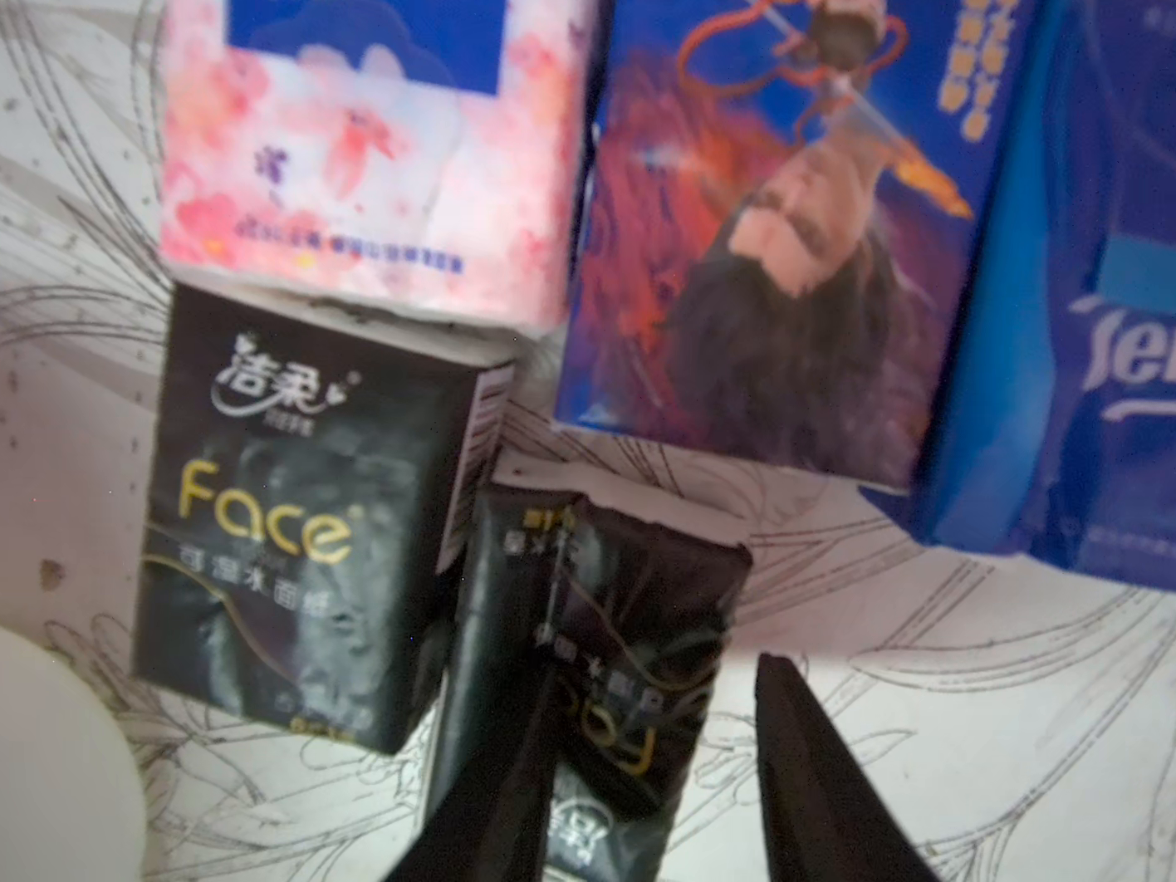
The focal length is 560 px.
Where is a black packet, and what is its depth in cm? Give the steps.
Pixel: (327, 413)
Edges: (150, 486), (462, 548)
Size in pixels = sqrt((462 - 150)^2 + (548 - 486)^2) = 318 px
Physical size: about 4.7 cm
Distance = focal length * physical size / size in pixels = 560 * 4.7 / 318 = 8.3 cm
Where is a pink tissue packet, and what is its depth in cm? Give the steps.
Pixel: (383, 39)
Edges: (166, 80), (583, 110)
Size in pixels = sqrt((583 - 166)^2 + (110 - 80)^2) = 418 px
Physical size: about 5.1 cm
Distance = focal length * physical size / size in pixels = 560 * 5.1 / 418 = 6.8 cm
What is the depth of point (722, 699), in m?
0.113
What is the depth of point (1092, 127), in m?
0.069
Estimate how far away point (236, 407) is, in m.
0.081
